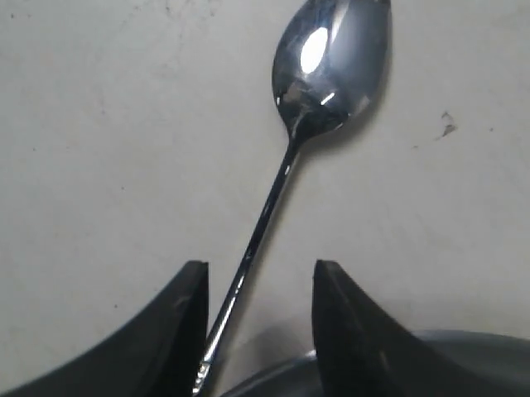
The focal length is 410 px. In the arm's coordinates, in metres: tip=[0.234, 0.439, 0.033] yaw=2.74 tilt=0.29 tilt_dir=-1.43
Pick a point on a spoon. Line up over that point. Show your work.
Spoon: at (331, 61)
Where the gripper would land: (278, 247)
Gap right in the picture ≈ 0.018 m
Gap up in the picture ≈ 0.072 m
Picture right, in the arm's axes = (cos(yaw), sin(yaw)) = (cos(2.74), sin(2.74)) = (-0.920, 0.391)
Picture up, in the arm's axes = (-sin(yaw), cos(yaw)) = (-0.391, -0.920)
Move = gap right * picture right + gap up * picture up = 0.018 * (-0.920, 0.391) + 0.072 * (-0.391, -0.920) = (-0.045, -0.059) m
Goal = tip + move = (0.234, 0.439) + (-0.045, -0.059) = (0.189, 0.380) m
Distance to move = sqrt((-0.045)^2 + (-0.059)^2) = 0.074 m
Already lined up (within 0.02 m)? 0.074 >= 0.02, so no
